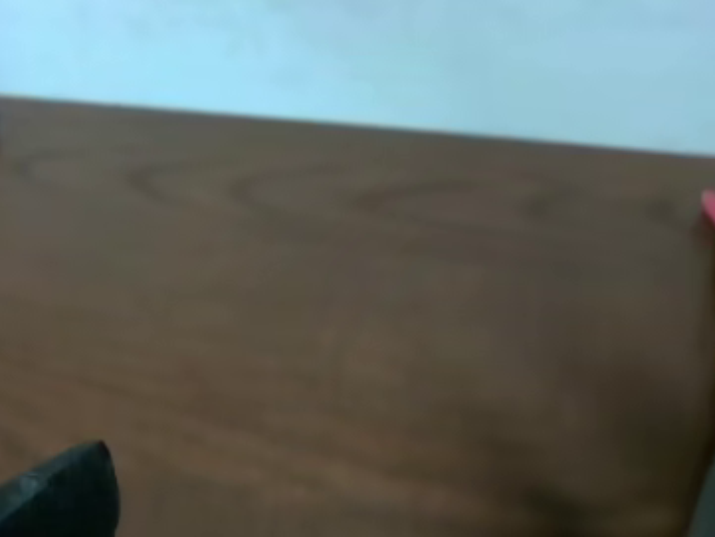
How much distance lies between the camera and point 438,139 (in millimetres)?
565

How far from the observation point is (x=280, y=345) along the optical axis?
1.363 feet

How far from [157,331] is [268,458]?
0.415 feet

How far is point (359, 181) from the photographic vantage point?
20.91 inches

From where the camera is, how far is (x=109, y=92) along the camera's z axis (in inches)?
25.02

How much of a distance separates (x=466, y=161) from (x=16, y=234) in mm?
357

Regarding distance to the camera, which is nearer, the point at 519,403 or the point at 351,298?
the point at 519,403

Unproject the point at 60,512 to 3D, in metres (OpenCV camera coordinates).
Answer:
(-0.038, 0.031, 0.088)

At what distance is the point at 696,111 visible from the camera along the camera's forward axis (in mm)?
495

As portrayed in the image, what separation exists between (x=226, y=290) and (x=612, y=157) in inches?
13.20

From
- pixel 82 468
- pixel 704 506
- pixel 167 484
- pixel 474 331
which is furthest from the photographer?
pixel 474 331

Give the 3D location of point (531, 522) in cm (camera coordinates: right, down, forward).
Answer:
(8.9, 12.8, 31.8)

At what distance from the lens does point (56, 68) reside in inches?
24.83

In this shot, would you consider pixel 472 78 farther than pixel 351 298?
Yes

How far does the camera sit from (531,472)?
1.102ft

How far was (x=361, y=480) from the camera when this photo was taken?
34.4cm

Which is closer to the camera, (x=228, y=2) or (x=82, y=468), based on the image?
(x=82, y=468)

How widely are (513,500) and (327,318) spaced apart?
167 mm

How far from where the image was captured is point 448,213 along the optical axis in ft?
1.620

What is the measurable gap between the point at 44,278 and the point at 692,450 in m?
0.437

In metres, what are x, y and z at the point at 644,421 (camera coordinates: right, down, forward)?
(0.164, 0.087, 0.351)

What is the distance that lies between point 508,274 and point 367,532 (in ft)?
0.661

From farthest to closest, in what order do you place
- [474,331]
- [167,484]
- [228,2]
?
[228,2], [474,331], [167,484]
